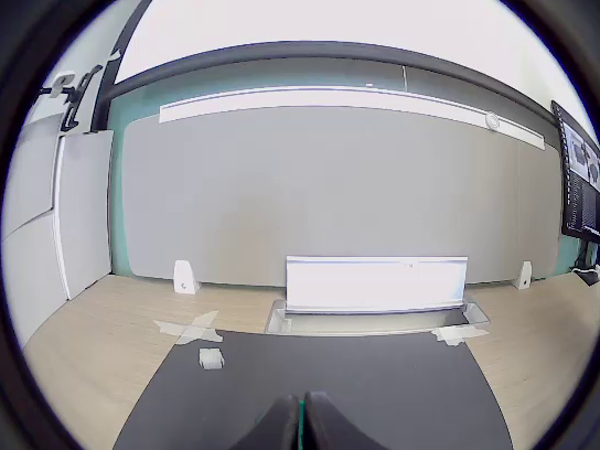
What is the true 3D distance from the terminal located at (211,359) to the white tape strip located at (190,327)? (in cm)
11 cm
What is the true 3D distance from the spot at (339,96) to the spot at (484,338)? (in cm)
43 cm
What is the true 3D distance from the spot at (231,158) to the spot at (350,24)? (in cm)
32 cm
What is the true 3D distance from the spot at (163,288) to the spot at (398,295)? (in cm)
43 cm
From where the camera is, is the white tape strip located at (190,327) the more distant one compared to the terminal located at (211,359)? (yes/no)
yes
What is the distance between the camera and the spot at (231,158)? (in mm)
479 mm
